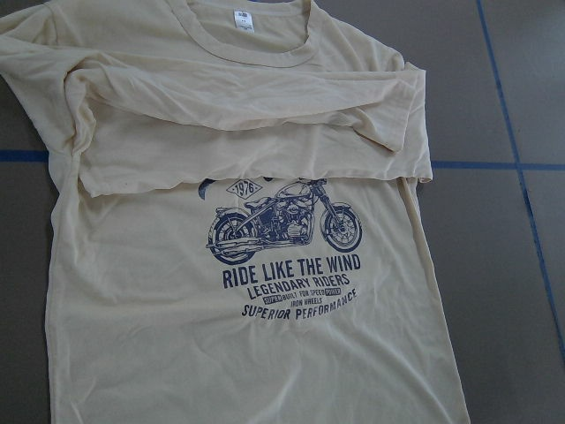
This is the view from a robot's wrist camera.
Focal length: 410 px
Prompt: Judging from the image, how far is the spot at pixel (345, 64) from the spot at pixel (177, 104)? Report lengths in mm.
Response: 230mm

Prompt: Compute the depth of the spot at pixel (177, 104) in camera coordinates. Report lengths in mm.
Response: 379mm

Prompt: Determine whether the spot at pixel (194, 348) is located at a distance greater than 600mm from the camera.
Response: no

Prompt: What's the range from the camera to the spot at pixel (345, 64)? Report lengths in mm.
Response: 504mm

Prompt: Which has the lower depth value, the spot at pixel (491, 258) or the spot at pixel (260, 80)?
Response: the spot at pixel (260, 80)

Prompt: the depth at the spot at pixel (558, 392)? Report lengths in mm.
Response: 533mm

